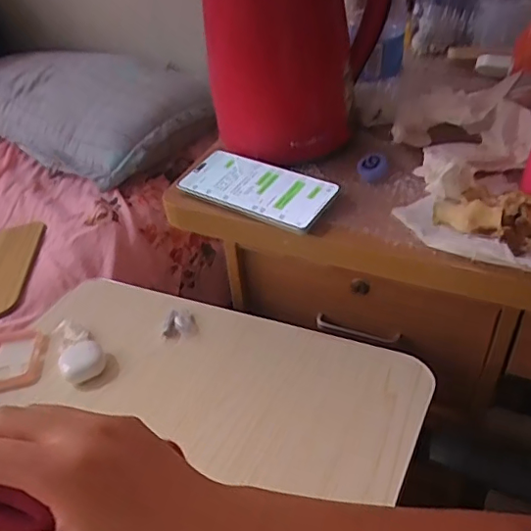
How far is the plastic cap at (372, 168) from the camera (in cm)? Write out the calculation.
Edges: (357, 167), (388, 167)
True span parallel to the image plane ≈ 3.2 cm
Span in pixels = 388 − 357 = 31 px
Focal length ≈ 550 px
Depth = focal length × true span ÷ span in pixels = 550 × 3.2 ÷ 31 = 56.8 cm
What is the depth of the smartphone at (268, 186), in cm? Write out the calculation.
Edges: (191, 170), (323, 212)
True span parallel to the image plane ≈ 14.0 cm
Span in pixels = √((323 − 191)² + (212 − 170)²) = 139 px
Depth = focal length × true span ÷ span in pixels = 550 × 14.0 ÷ 139 = 55.4 cm
